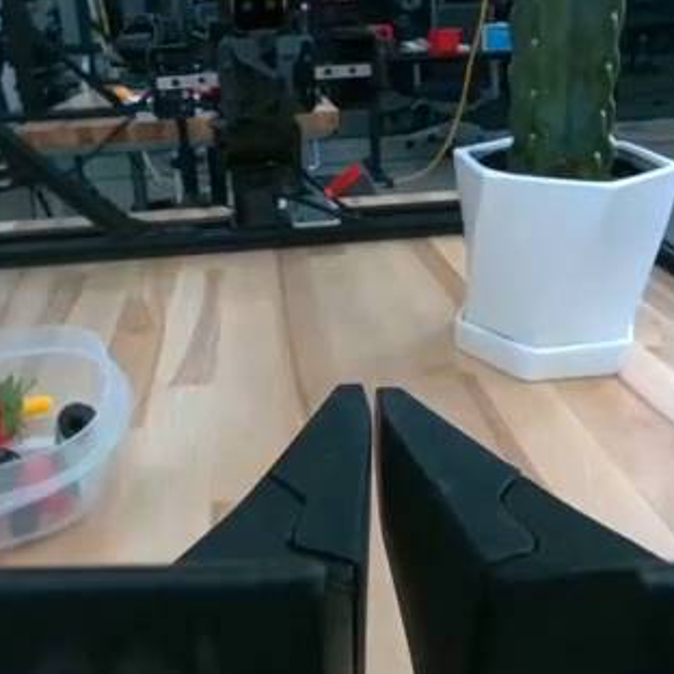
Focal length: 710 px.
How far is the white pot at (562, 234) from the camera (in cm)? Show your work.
True span ≈ 11.5 cm
Edge pixels: (469, 259), (653, 259)
Span in the image = 653 - 469 = 184 px
Distance = focal length × true span / span in the image = 710 × 11.5 / 184 = 44.4 cm
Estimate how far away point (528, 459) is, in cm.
39.5
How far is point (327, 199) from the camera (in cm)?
79.0
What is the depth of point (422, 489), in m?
0.082
